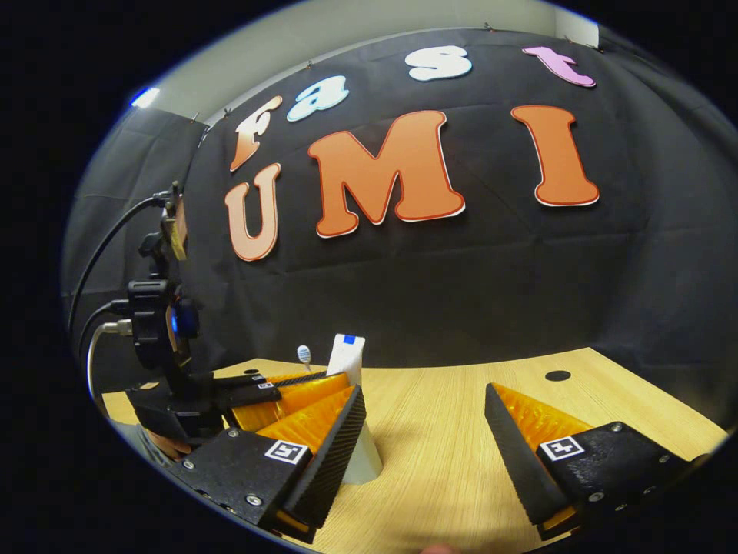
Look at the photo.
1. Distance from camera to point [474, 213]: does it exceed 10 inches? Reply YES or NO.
YES
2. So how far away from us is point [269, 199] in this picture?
28.8 inches
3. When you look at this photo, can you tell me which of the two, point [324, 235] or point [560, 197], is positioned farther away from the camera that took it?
point [324, 235]
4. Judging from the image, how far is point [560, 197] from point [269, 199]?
31.8 inches
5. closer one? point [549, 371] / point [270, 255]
point [549, 371]
